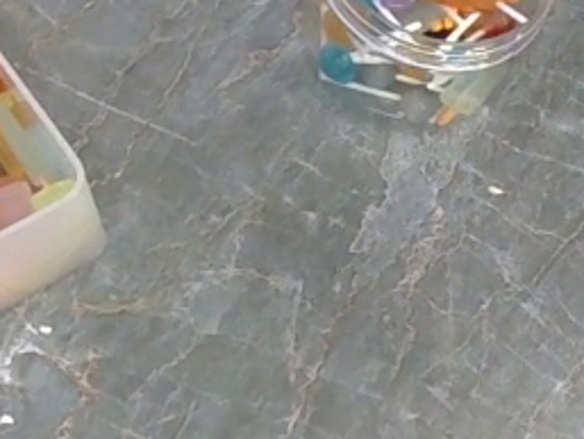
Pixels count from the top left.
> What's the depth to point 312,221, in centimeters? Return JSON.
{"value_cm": 35.9}
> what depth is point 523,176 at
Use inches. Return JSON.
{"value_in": 14.6}
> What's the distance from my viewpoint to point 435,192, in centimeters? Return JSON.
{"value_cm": 36.6}
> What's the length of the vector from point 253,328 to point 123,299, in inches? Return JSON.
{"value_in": 1.7}
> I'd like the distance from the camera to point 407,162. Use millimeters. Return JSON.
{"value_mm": 369}
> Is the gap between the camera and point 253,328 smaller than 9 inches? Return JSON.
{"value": false}
